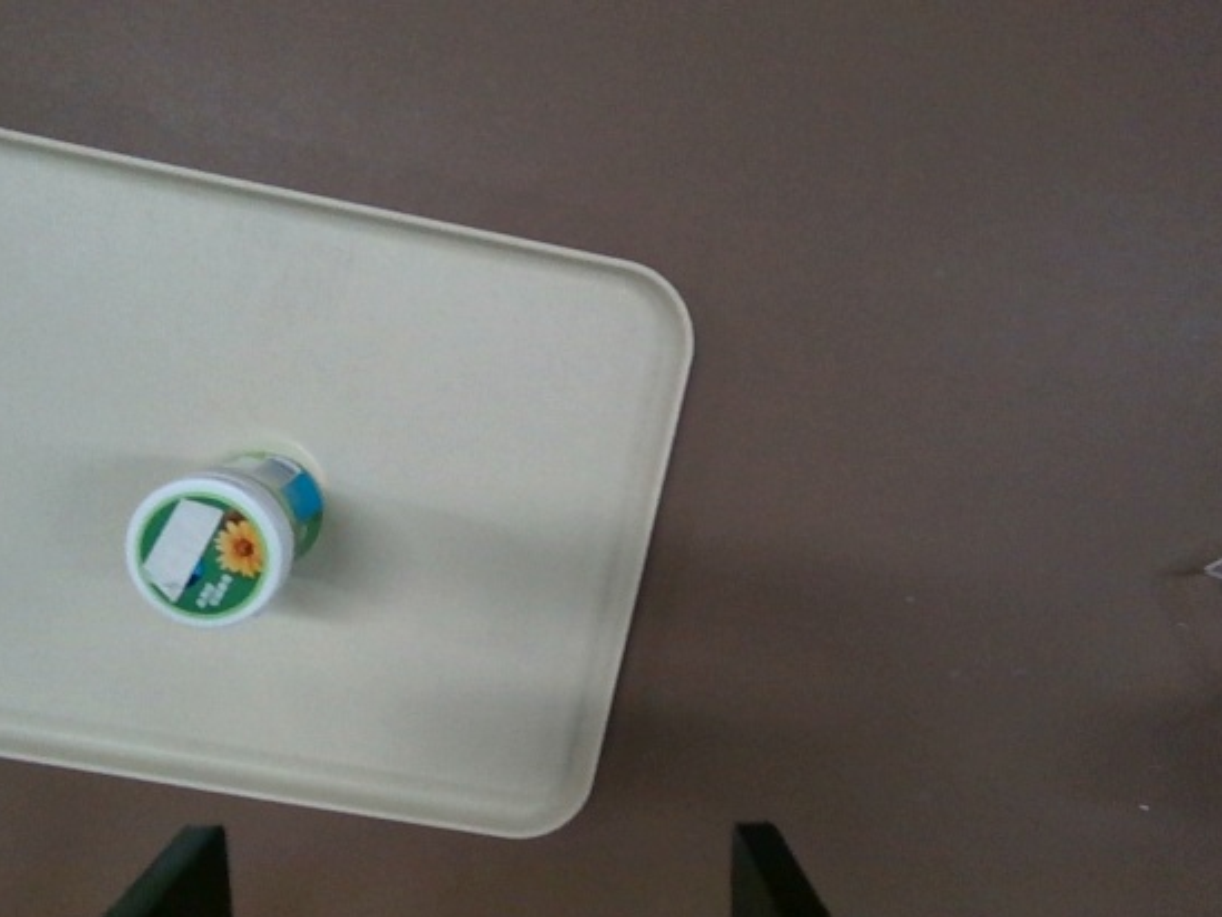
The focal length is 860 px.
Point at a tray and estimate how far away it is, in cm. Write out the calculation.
Location: (481, 444)
Edge pixels: (135, 777), (262, 187)
Size in the image = √((262 − 135)² + (777 − 187)²) = 604 px
True size ≈ 27.3 cm
Distance = focal length × true size / size in the image = 860 × 27.3 / 604 = 38.9 cm
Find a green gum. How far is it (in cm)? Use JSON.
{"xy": [214, 548], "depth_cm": 29.5}
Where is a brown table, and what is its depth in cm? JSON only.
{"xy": [973, 332], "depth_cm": 37.6}
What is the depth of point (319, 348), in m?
0.36
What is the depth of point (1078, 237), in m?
0.37
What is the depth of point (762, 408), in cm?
37.9
